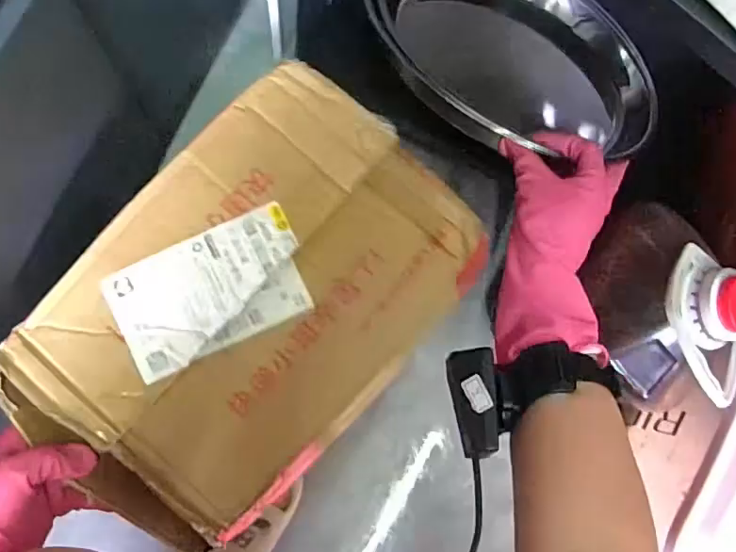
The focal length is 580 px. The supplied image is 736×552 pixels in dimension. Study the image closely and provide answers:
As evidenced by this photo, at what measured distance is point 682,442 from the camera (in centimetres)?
42.9

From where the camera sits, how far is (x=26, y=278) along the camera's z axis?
1.093 feet

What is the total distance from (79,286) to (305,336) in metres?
0.154

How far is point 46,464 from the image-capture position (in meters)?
0.313

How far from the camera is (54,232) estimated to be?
0.341 metres

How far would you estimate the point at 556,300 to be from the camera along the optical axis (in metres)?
0.368

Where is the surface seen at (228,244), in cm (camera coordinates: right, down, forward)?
(-9.0, -2.1, 37.1)

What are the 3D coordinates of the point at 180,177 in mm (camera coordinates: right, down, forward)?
(-120, -67, 364)

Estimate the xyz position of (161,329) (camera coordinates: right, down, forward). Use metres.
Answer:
(-0.132, 0.034, 0.354)

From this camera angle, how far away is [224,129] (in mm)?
377

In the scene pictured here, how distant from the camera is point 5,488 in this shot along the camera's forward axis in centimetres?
28.8

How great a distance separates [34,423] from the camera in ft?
1.082

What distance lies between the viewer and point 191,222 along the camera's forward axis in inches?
14.38
